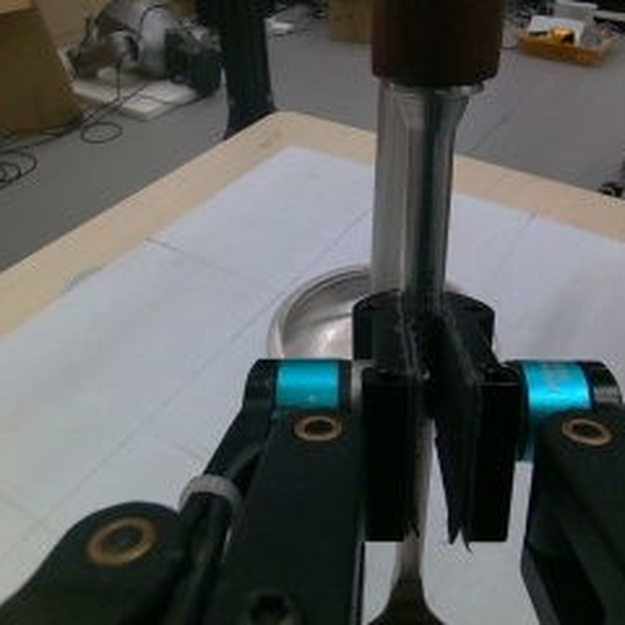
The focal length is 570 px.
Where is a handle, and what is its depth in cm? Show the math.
Location: (436, 35)
Edges: (373, 42), (501, 42)
Span in pixels = 501 - 373 = 128 px
True span: about 1.8 cm
Depth = focal length * true span / span in pixels = 570 * 1.8 / 128 = 8.0 cm
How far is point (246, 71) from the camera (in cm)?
129.8
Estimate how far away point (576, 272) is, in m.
0.430
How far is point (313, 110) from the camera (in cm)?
215.1
